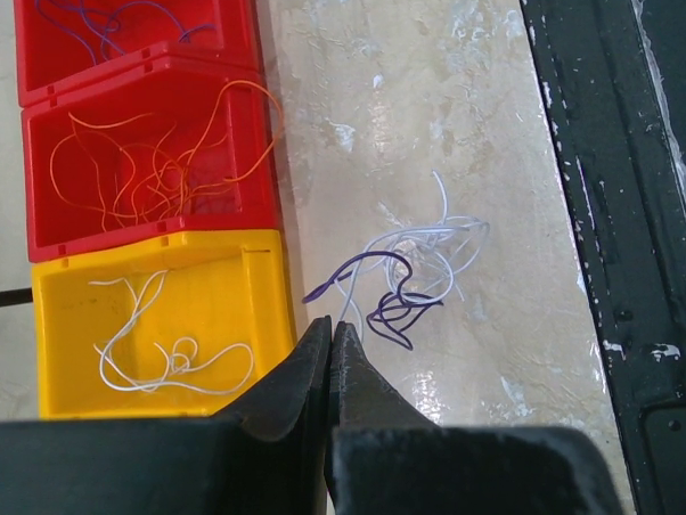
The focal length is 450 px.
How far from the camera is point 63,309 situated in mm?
339

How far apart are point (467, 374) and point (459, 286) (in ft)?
0.20

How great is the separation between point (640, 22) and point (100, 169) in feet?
1.38

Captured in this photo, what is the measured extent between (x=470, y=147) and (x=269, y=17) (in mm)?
202

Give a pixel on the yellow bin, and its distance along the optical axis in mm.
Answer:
(248, 288), 310 mm

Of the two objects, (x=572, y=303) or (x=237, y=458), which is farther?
(x=572, y=303)

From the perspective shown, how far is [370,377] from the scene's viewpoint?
94 mm

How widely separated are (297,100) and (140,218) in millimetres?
171

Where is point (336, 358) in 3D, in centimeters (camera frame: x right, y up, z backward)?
(-0.1, -2.4, -10.7)

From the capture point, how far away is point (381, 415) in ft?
0.24

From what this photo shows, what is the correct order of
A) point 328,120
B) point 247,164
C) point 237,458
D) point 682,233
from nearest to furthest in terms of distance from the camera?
point 237,458, point 682,233, point 247,164, point 328,120

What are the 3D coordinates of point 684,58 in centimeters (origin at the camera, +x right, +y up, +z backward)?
(20.6, 12.0, -25.9)

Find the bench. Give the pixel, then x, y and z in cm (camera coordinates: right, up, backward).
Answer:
[419,117], at (5.6, 10.1, -32.1)

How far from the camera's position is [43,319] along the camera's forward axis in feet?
1.07

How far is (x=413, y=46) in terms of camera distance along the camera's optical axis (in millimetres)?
325

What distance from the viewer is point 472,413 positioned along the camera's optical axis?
297 mm

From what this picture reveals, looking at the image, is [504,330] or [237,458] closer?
[237,458]

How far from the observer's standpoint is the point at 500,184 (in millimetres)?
299

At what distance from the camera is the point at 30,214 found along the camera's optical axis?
13.22 inches
